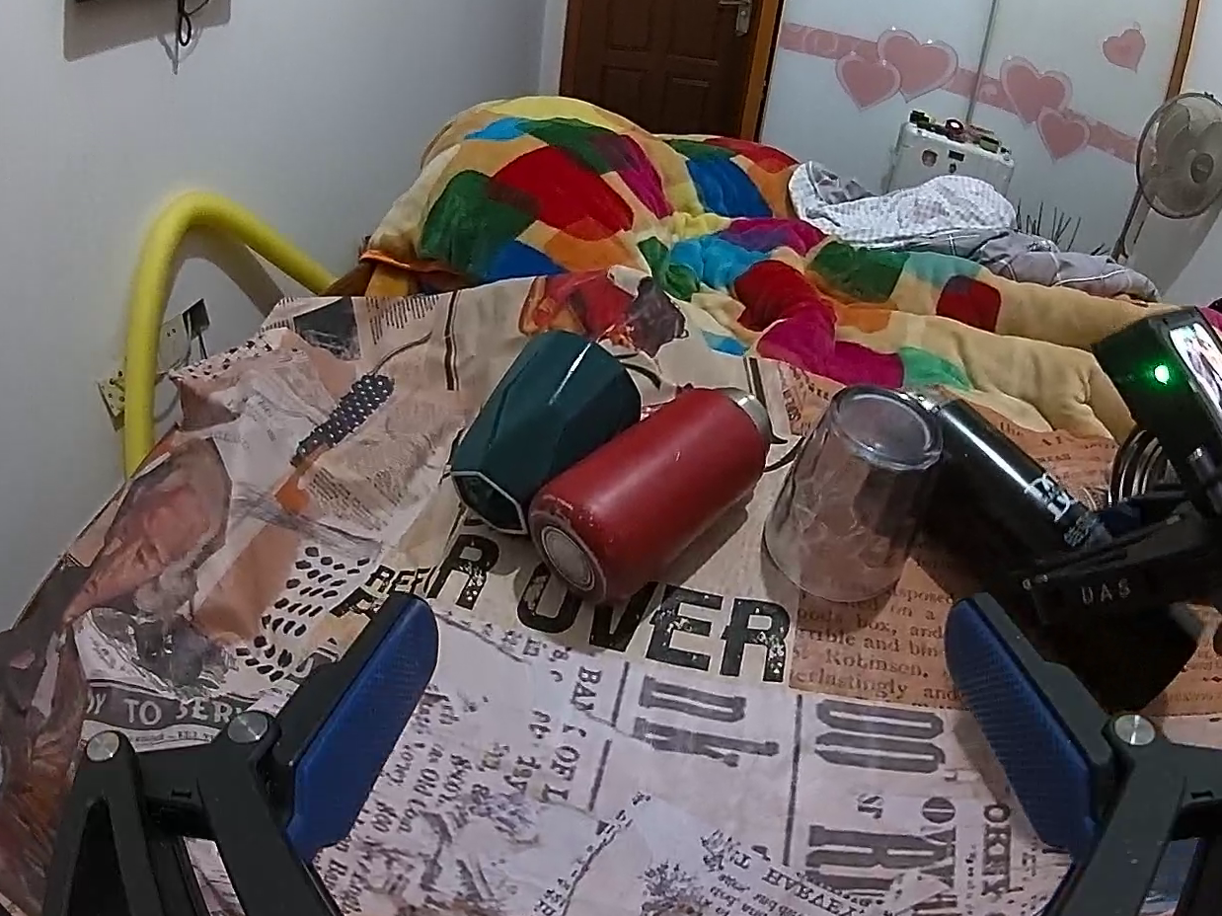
| the red flask @ (641, 482) width across | 6.0 centimeters |
| farther object (the dark green cup @ (542, 422) | the bright patchwork blanket @ (690, 215)) | The bright patchwork blanket |
| the red flask @ (641, 482) end-to-end length | 12.7 centimeters |
| estimated depth of the newspaper-print cloth @ (690, 779) | 20.7 centimeters |
